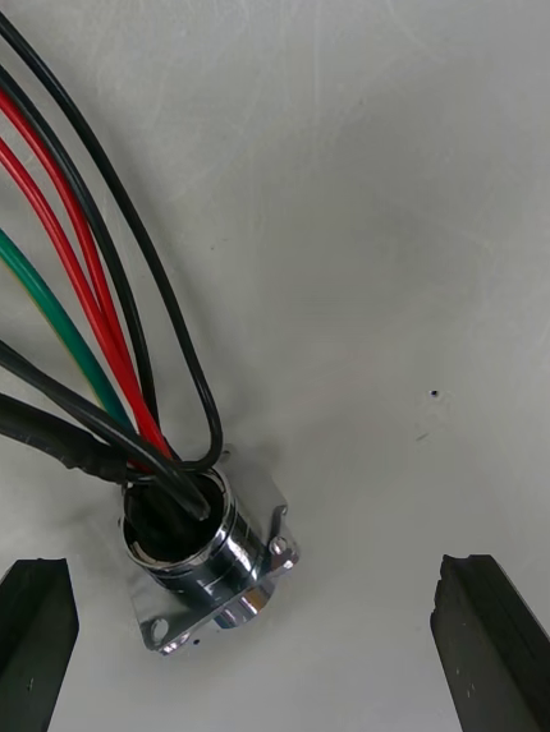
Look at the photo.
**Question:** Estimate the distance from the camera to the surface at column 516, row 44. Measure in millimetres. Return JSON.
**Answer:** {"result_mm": 104}

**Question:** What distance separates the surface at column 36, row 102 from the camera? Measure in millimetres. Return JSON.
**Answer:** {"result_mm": 84}

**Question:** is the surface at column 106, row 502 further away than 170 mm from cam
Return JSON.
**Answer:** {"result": false}

